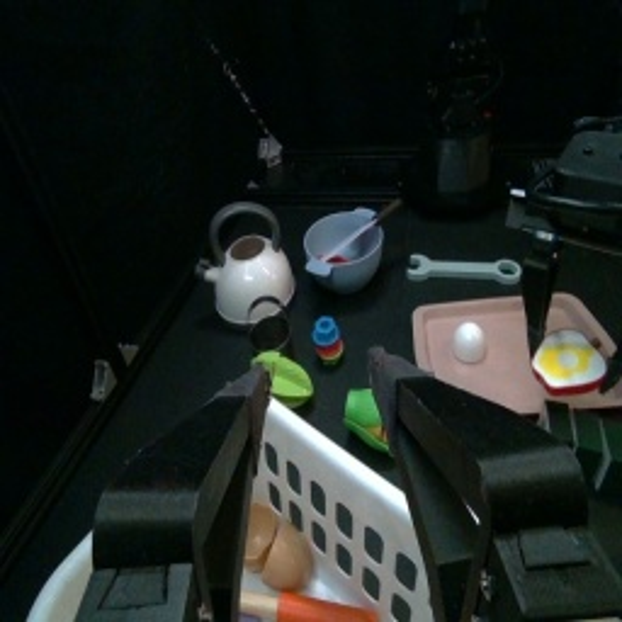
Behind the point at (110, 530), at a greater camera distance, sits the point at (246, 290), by 52.7 centimeters.
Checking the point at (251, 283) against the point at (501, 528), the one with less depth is the point at (501, 528).
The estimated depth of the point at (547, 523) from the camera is 6.0 centimeters.
